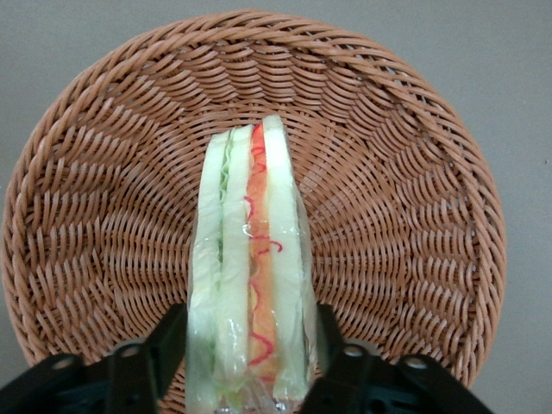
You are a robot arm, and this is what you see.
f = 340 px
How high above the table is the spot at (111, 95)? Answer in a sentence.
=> It's 48 millimeters up.
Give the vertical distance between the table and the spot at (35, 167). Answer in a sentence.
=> Its height is 53 millimeters.
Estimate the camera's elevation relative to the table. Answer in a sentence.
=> The camera is at 240 millimeters.
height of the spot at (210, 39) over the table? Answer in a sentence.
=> It's 56 millimeters up.
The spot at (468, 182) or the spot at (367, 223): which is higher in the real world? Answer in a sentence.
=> It's the spot at (468, 182).
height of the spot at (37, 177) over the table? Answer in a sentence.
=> Its height is 50 millimeters.
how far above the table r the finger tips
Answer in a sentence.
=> The drop is 86 millimeters.
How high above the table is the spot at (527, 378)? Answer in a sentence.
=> Its height is 0 millimeters.
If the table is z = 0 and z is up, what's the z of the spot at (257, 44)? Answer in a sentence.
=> Its height is 50 millimeters.
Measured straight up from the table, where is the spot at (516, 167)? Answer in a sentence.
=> It's 0 millimeters up.
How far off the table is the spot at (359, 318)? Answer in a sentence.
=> It's 16 millimeters up.
